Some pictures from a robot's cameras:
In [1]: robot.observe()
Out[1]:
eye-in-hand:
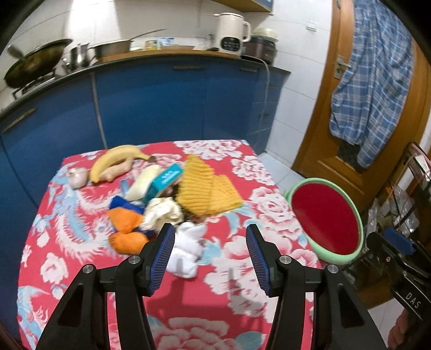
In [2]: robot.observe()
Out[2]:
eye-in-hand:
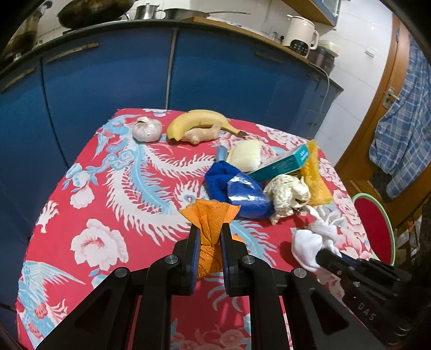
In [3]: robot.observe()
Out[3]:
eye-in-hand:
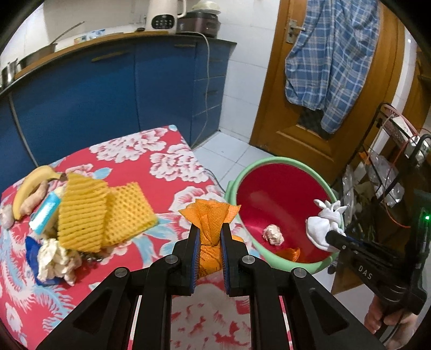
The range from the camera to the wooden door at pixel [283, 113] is 100 cm.
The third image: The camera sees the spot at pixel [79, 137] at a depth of 43 cm.
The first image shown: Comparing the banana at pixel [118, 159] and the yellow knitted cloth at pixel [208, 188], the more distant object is the banana.
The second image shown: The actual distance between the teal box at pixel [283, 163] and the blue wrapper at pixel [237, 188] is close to 6 cm.
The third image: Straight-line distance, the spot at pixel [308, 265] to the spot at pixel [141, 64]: 77 cm.
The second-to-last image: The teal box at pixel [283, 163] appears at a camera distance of 19 cm.
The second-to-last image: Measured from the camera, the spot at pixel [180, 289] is 7 cm away.
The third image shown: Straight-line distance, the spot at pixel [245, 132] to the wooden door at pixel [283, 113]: 38 cm.
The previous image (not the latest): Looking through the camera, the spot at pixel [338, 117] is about 96 cm away.
